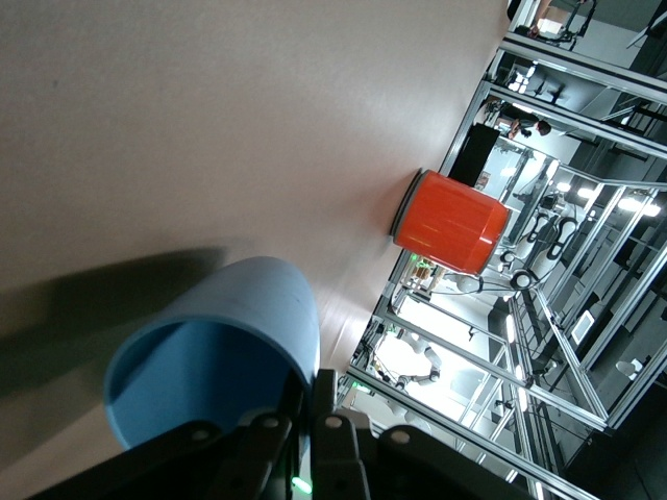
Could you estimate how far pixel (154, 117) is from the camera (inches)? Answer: Close to 5.6 in.
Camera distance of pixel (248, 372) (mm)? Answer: Approximately 209 mm.
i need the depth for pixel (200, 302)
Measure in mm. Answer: Around 141 mm.
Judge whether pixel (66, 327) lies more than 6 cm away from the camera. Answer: Yes
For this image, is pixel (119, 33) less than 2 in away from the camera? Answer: No
